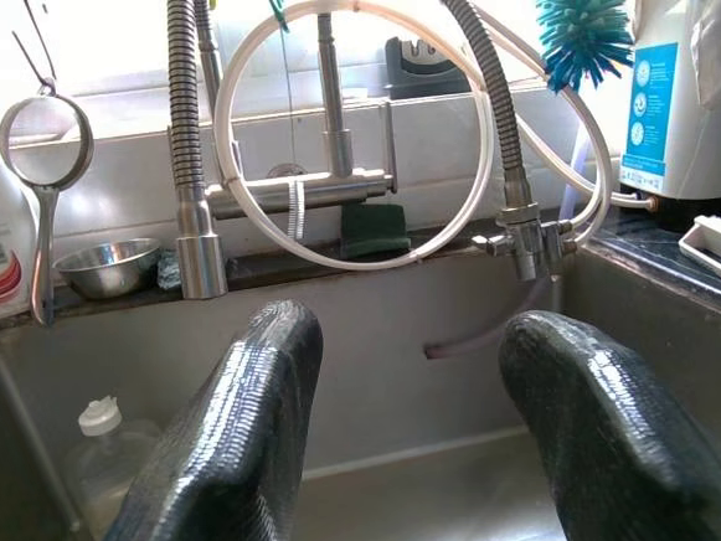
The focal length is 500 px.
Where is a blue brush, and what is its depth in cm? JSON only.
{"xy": [585, 37], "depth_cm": 32.4}
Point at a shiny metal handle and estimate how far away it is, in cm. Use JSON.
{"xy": [42, 290], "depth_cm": 41.8}
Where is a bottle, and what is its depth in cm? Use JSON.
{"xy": [106, 462], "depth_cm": 40.1}
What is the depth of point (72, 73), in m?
0.458
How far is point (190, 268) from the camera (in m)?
0.258
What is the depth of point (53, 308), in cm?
42.3
